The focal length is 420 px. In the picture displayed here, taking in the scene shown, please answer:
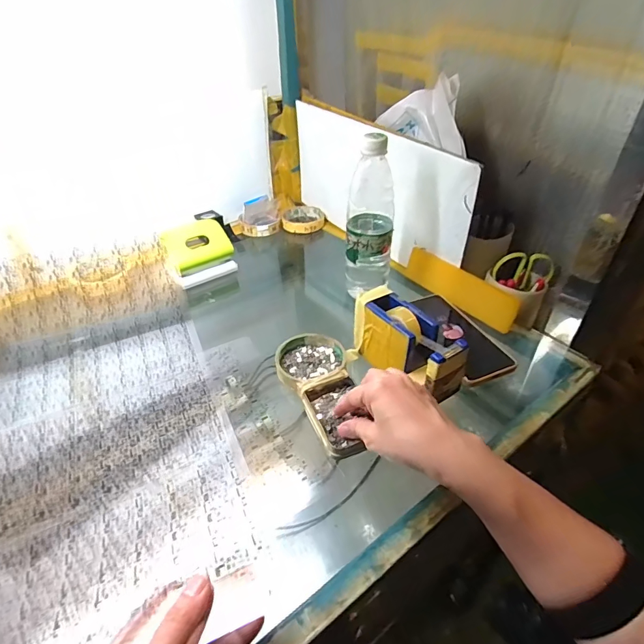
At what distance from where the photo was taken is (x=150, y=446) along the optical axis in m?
0.43

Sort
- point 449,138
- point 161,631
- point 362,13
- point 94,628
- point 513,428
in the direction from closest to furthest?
point 161,631 → point 94,628 → point 513,428 → point 449,138 → point 362,13

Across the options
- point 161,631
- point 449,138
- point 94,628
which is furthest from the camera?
point 449,138

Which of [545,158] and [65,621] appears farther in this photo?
[545,158]

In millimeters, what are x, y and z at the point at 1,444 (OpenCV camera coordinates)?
(-335, 128, 435)

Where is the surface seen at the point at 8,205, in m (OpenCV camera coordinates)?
(-0.566, -0.210, 0.751)

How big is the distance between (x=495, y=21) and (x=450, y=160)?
0.792 feet

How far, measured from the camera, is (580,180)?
541mm

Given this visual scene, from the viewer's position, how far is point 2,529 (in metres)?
0.36

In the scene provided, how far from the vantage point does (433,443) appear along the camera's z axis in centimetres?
32.6

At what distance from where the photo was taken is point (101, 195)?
0.81 metres

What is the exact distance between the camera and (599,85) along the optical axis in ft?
1.57

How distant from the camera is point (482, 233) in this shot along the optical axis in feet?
2.17

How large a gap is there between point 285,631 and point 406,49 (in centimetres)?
85.9

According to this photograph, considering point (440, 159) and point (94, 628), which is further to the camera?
point (440, 159)

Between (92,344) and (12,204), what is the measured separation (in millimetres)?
406

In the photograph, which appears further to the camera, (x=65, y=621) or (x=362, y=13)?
(x=362, y=13)

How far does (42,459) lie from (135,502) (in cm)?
12.4

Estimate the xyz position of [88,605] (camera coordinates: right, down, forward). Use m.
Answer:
(-0.165, 0.201, 0.295)

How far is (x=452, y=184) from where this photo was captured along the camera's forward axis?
55.7 cm

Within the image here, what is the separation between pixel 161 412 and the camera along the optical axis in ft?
1.51

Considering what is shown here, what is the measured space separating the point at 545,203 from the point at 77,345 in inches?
26.90

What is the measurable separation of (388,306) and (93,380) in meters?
0.37
